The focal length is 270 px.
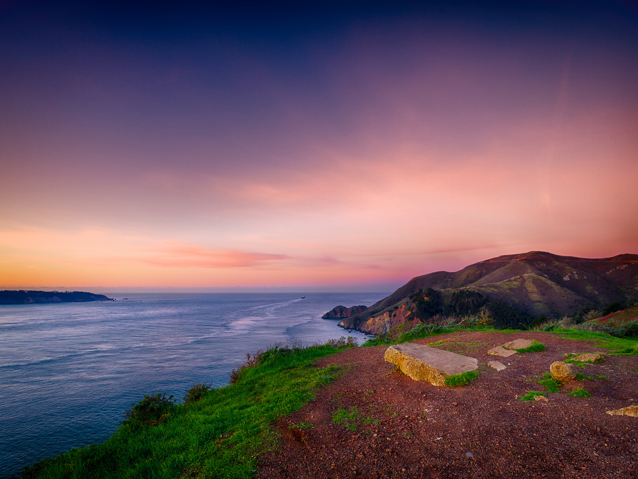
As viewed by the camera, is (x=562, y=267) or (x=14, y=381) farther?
(x=562, y=267)

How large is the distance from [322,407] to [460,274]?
248 ft

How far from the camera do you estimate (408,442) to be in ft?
14.7

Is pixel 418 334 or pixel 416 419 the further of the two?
pixel 418 334

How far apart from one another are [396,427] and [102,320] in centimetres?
6843

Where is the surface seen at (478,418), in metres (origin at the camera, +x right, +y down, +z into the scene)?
(2.98, 3.36, 4.98)

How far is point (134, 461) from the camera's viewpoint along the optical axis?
217 inches

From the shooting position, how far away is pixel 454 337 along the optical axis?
12579 mm

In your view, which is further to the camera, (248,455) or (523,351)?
(523,351)

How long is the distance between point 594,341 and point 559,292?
45.8m

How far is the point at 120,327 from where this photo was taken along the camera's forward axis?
144ft

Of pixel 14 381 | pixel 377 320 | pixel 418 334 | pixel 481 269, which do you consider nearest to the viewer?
pixel 418 334

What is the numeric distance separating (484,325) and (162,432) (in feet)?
54.7

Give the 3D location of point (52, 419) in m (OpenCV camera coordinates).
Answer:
(-12.48, 8.49, 12.29)

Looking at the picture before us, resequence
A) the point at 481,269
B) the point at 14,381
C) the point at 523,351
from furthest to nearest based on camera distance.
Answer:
the point at 481,269
the point at 14,381
the point at 523,351

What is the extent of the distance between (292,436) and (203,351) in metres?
26.6

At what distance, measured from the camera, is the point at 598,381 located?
602cm

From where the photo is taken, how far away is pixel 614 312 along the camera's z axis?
21.9 meters

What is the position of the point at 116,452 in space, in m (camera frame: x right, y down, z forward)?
(-4.66, 4.93, 6.06)

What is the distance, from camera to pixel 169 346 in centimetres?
2947

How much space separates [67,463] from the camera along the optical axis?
19.7 feet

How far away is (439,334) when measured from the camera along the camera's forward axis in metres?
14.0

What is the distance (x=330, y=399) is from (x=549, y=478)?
446 cm
